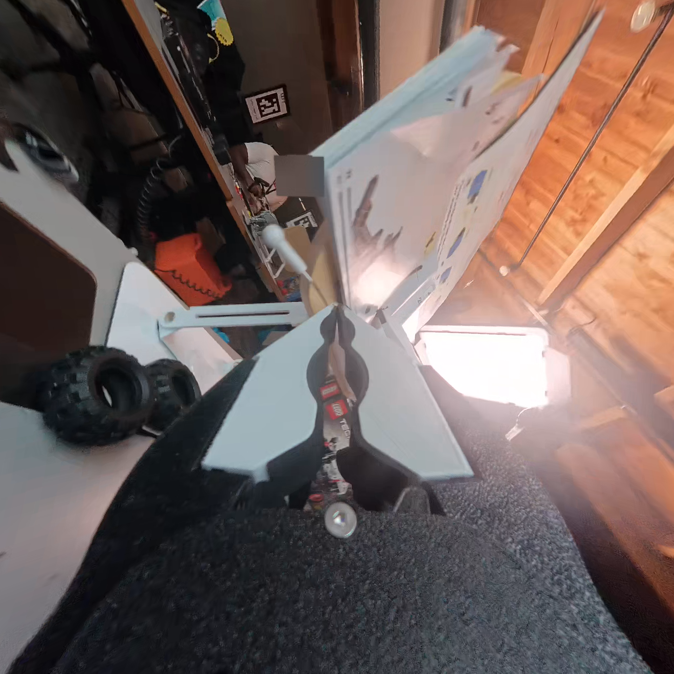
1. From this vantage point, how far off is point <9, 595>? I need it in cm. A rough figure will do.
11 centimeters.
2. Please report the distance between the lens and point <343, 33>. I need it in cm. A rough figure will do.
282 centimeters, roughly.
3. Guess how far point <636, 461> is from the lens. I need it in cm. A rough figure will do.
Its depth is about 284 centimeters.
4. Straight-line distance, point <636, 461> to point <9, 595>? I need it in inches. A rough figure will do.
I'd say 170 inches.
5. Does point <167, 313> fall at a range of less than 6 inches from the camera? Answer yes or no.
no
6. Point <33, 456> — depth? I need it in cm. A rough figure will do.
Depth: 13 centimeters.
